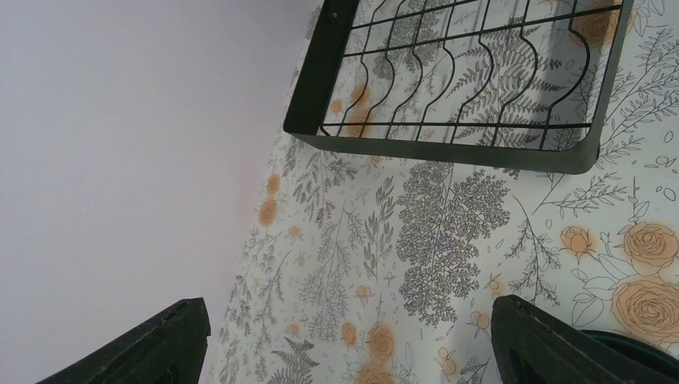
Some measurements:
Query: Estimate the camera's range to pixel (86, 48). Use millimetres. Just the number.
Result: 342
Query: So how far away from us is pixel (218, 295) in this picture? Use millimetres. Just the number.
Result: 483
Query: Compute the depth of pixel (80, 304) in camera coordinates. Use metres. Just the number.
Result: 0.364
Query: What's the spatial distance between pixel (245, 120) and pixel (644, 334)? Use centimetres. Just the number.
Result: 46.1
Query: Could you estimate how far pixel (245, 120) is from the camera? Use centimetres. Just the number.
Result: 48.4
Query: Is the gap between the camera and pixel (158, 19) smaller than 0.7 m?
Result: Yep.
